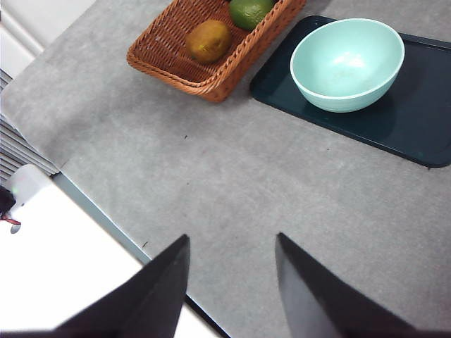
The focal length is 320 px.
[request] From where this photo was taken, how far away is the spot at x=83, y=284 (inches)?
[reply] Around 15.5 inches
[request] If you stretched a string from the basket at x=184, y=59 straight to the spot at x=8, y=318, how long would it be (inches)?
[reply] Around 17.6 inches
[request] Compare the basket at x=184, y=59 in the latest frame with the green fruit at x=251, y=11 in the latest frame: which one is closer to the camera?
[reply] The green fruit
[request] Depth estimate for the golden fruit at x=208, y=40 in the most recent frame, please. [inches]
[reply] Around 18.1 inches
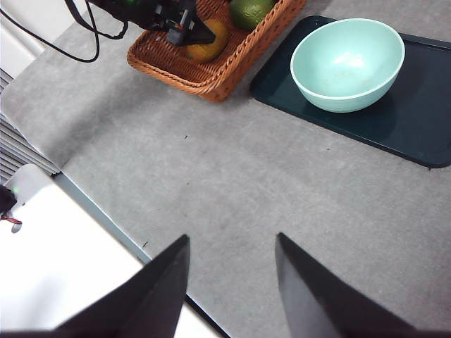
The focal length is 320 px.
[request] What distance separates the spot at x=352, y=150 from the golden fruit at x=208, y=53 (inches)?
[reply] Around 9.8 inches
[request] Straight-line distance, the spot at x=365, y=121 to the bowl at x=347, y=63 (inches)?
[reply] Around 3.4 inches
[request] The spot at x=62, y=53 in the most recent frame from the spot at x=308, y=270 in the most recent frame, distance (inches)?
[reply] Around 27.9 inches
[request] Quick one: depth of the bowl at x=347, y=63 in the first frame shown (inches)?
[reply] Around 16.0 inches
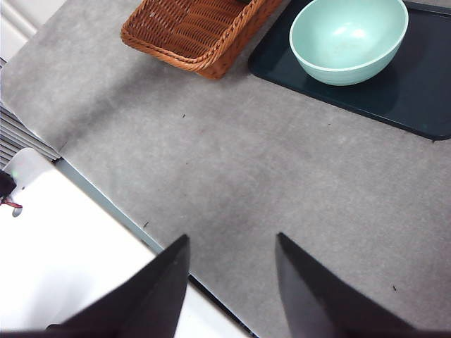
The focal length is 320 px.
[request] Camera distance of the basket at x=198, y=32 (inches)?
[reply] Around 19.7 inches
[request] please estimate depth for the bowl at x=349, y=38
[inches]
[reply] Around 15.5 inches
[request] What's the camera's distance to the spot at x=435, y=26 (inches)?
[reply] Around 14.5 inches
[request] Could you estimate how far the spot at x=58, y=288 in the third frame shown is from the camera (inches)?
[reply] Around 15.6 inches
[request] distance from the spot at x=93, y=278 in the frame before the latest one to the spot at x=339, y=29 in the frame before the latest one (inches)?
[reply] Around 16.9 inches
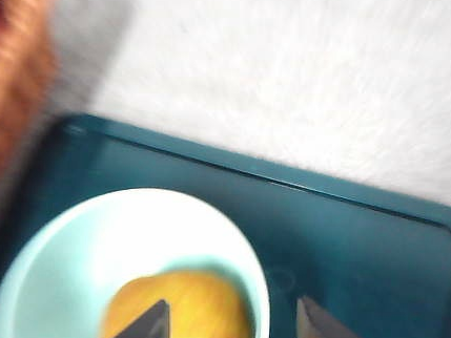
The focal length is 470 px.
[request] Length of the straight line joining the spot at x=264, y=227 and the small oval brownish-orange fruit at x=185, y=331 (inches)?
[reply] Around 3.1 inches
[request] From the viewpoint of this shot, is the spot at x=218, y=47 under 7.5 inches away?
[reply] No
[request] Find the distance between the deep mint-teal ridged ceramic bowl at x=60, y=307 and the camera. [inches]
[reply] Around 9.0 inches
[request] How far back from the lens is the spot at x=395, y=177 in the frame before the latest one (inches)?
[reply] Around 12.5 inches
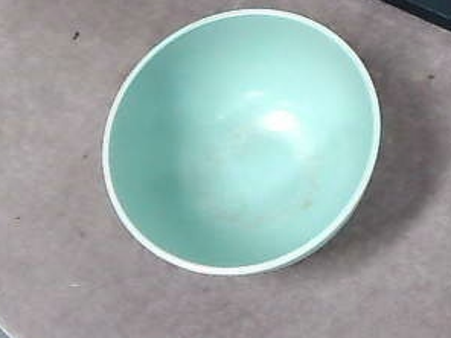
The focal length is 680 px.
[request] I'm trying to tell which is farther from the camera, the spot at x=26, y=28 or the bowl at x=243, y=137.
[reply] The spot at x=26, y=28
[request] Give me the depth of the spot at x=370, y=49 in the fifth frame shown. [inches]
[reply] Around 13.8 inches
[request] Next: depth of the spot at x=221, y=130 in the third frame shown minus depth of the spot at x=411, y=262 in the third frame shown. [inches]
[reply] Around 5.2 inches
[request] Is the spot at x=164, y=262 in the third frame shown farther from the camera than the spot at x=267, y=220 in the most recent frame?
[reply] No
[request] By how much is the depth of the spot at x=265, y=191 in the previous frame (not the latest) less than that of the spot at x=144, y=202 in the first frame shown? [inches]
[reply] 6.3 inches
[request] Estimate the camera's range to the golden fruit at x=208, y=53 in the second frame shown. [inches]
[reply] Around 18.4 inches
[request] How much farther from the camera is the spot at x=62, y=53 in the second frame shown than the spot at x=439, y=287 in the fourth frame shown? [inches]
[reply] 16.3 inches
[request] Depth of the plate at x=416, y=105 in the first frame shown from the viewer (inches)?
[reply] Around 14.2 inches
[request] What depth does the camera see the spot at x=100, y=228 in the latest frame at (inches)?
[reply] Around 14.0 inches
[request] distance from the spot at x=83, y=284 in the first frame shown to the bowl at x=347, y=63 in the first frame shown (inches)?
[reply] Around 17.0 inches
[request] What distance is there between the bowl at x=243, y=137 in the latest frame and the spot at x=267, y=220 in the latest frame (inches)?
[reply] Around 1.8 inches
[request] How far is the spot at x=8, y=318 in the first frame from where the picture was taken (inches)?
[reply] Around 16.0 inches
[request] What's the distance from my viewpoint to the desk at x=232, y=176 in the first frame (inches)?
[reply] Around 15.7 inches
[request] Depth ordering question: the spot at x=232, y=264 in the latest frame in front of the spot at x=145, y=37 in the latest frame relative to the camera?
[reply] Yes
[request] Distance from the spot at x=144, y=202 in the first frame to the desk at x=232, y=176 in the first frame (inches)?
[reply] Around 5.0 inches
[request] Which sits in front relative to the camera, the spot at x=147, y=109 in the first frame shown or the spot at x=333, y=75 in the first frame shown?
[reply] The spot at x=333, y=75 in the first frame shown
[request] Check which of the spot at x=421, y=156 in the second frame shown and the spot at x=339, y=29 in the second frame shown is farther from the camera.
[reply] The spot at x=339, y=29 in the second frame shown
